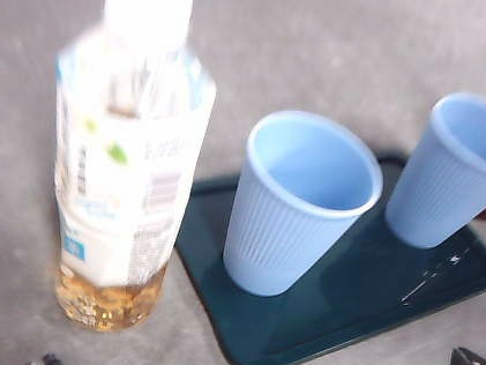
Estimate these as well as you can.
Planning a pinch grasp: is the blue cup located at (312,177) narrower than the 40 mm finger gap? Answer yes or no.
Answer:
No.
Along whichever side is longest, how long is the blue cup located at (312,177)? In millimetres, please.
Answer:
The object referred to as the blue cup located at (312,177) is roughly 116 mm long.
From where this photo was taken, how far away is the tray? In millimetres, please.
Answer:
From the lens, the tray is about 405 mm away.
Which of the two, the bottle located at (135,90) or the blue cup located at (312,177), is further from the camera?
Answer:
Between the bottle located at (135,90) and the blue cup located at (312,177), the object deeper in the scene is the blue cup.
